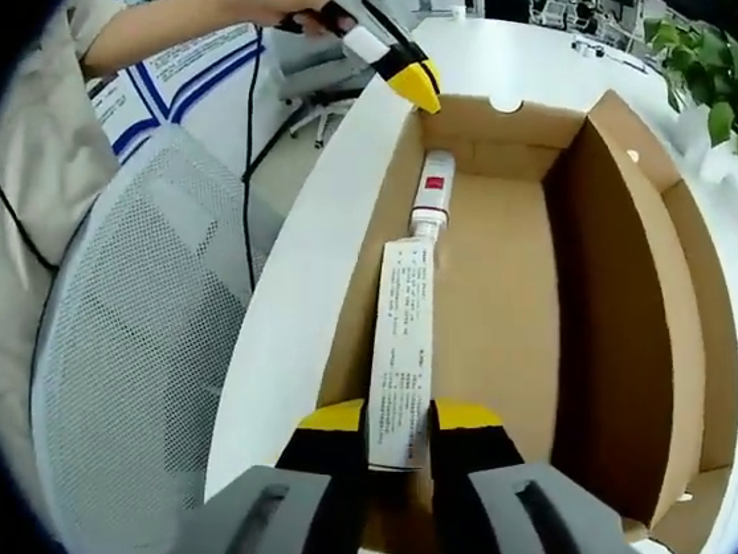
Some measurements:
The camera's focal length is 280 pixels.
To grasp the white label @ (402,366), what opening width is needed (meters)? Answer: Around 0.026 meters
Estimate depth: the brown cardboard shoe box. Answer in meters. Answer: Around 0.162 meters
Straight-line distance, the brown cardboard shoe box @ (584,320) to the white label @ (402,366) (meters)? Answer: Around 0.135 meters
